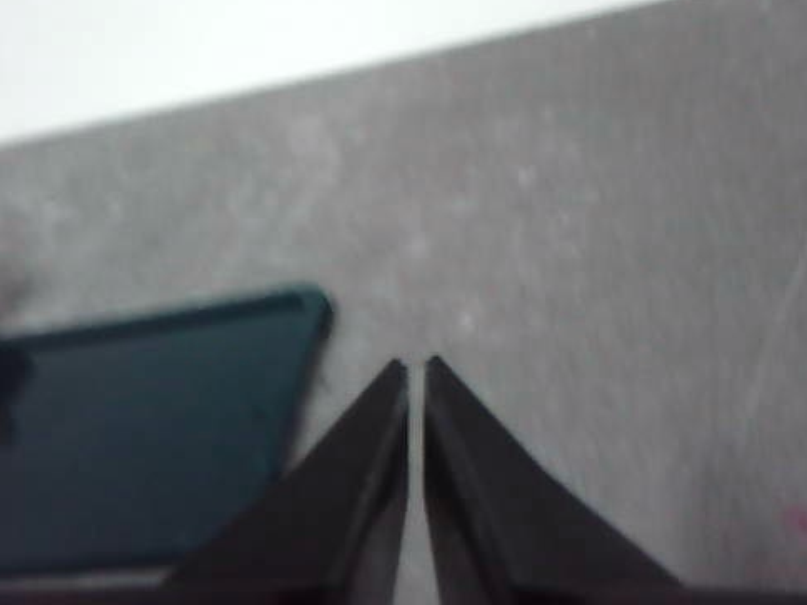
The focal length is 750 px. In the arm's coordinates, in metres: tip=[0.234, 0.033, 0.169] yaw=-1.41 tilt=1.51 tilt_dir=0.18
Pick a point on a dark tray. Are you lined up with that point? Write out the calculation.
Dark tray: at (97, 432)
Where the gripper would land if lowered vertically: below the image
Error right in the image ≈ -0.201 m
Error up in the image ≈ 0.189 m
Image right, in the arm's axes = (cos(yaw), sin(yaw)) = (cos(-1.41), sin(-1.41)) = (0.160, -0.987)
Image up, in the arm's axes = (-sin(yaw), cos(yaw)) = (0.987, 0.160)
Move = error right * image right + error up * image up = -0.201 * (0.160, -0.987) + 0.189 * (0.987, 0.160) = (0.154, 0.229) m
Goal = tip + move = (0.234, 0.033) + (0.154, 0.229) = (0.388, 0.262) m
Distance to move = sqrt(0.154^2 + 0.229^2) = 0.276 m
Lined up (within 0.02 m)? 0.276 >= 0.02, so no
